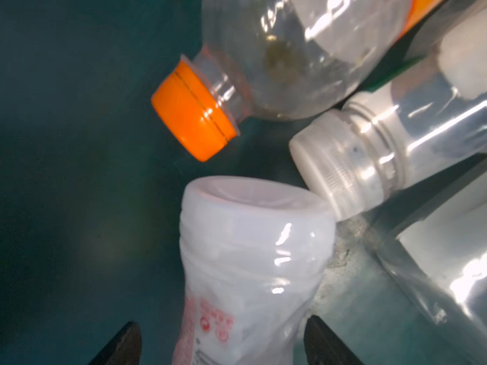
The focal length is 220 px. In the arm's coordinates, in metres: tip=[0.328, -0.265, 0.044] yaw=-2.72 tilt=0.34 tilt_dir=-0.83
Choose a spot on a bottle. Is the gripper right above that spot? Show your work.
Bottle: at (324, 30)
Spot straight below the gripper: (223, 284)
Gap right in the image: about 0.032 m
Gap up in the image: about 0.098 m
Image right, in the arm's axes = (cos(yaw), sin(yaw)) = (cos(-2.72), sin(-2.72)) = (-0.912, -0.409)
Image up, in the arm's axes = (-sin(yaw), cos(yaw)) = (0.409, -0.912)
Move = gap right * image right + gap up * image up = 0.032 * (-0.912, -0.409) + 0.098 * (0.409, -0.912) = (0.011, -0.102) m
Goal = tip + move = (0.328, -0.265) + (0.011, -0.102) = (0.339, -0.367) m
Distance to move = sqrt(0.011^2 + (-0.102)^2) = 0.103 m
Lined up (within 0.02 m)? 0.103 >= 0.02, so no
